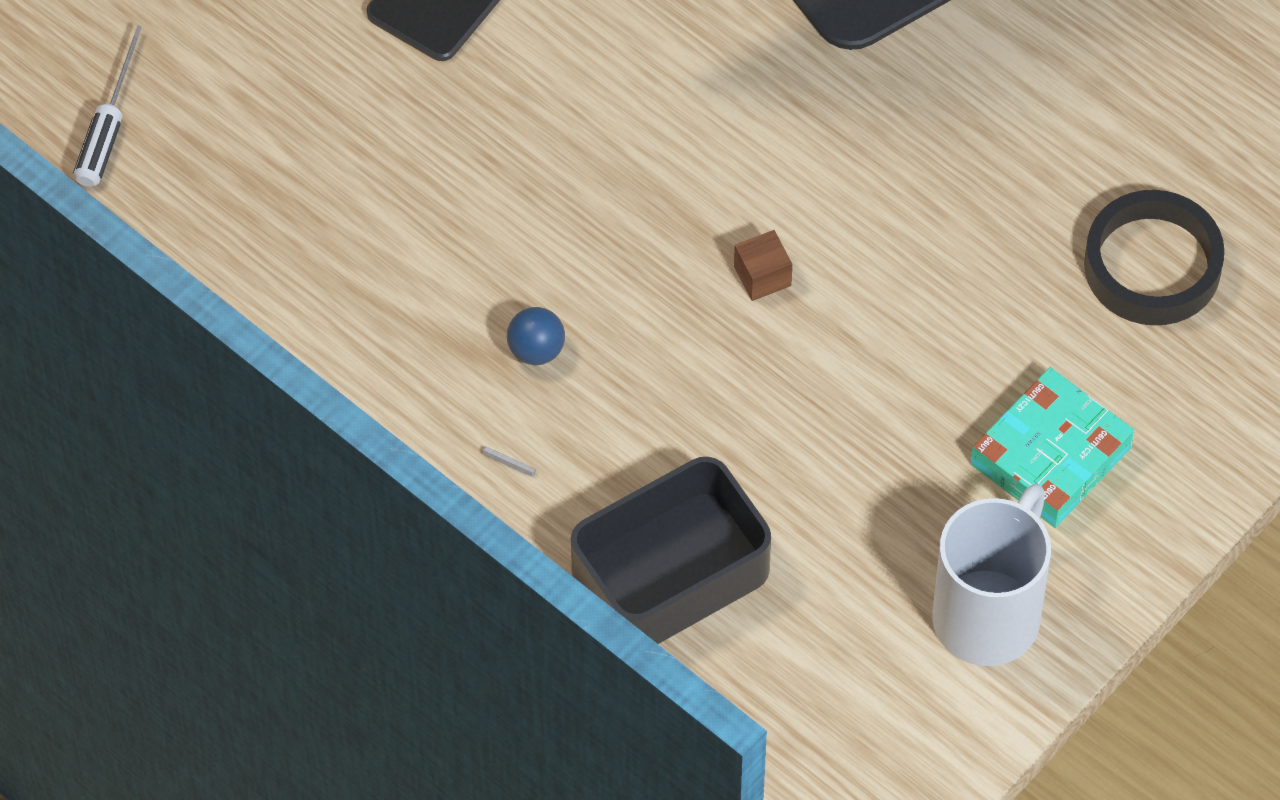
Tell me whether point (1188, 621) is closer to the camera than the mug at (992, 579). No.
distance from camera to the ball at (535, 336), in centimetres? No need to be exact. Tell me briefly. The camera is 336 centimetres from the ball at (535, 336).
distance from camera to the screwdriver at (102, 133), in centimetres? No need to be exact. Tell me briefly. Around 346 centimetres.
depth of the box at (1053, 445)
I need it in centimetres. No need to be exact. Tell me briefly. The camera is 333 centimetres from the box at (1053, 445).
